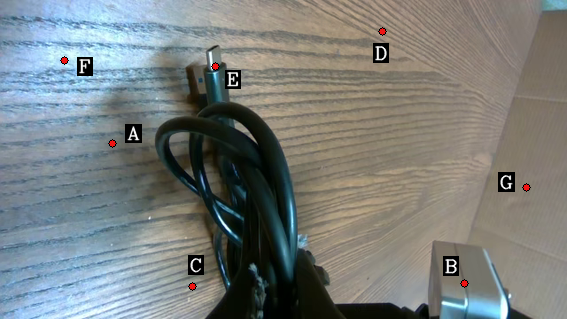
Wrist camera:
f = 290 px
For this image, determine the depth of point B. Point B is at a depth of 4.8 inches.
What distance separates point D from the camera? Point D has a depth from the camera of 9.4 inches.
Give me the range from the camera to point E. In this image, the depth of point E is roughly 5.2 inches.
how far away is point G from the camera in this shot The camera sees point G at a depth of 29.5 inches.
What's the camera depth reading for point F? Point F has a depth from the camera of 4.0 inches.
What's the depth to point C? From where the picture was taken, point C is about 6.8 inches away.
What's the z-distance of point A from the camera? The distance between the lens and point A is 4.8 inches.
